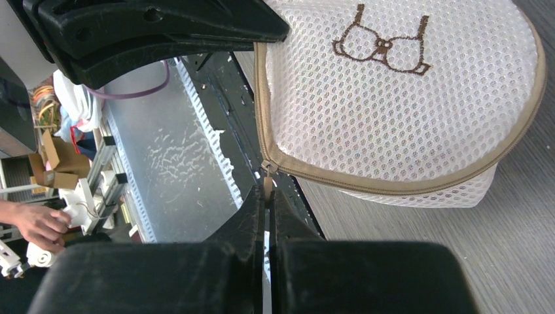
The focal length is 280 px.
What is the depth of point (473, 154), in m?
0.139
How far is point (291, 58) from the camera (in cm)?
16.5
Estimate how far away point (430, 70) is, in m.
0.149
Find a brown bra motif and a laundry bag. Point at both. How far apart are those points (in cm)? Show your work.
Brown bra motif: pixel (398, 52), depth ≈ 15.4 cm
Laundry bag: pixel (401, 82), depth ≈ 15.0 cm
Offset across the image ≈ 1.7 cm
Depth offset = 15.4 − 15.0 = 0.4 cm
Straight-line distance = √(offset across the image² + depth offset²) = √(1.7² + 0.4²) = 1.7 cm
